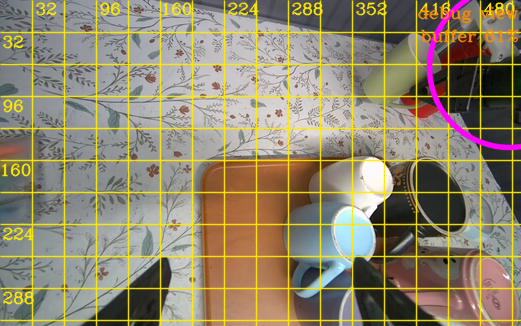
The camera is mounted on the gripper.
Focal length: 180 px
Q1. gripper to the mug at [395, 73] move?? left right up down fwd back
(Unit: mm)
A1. 252mm to the right, 75mm up, 305mm forward

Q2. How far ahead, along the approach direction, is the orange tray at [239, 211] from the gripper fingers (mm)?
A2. 155mm

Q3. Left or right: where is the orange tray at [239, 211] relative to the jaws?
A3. left

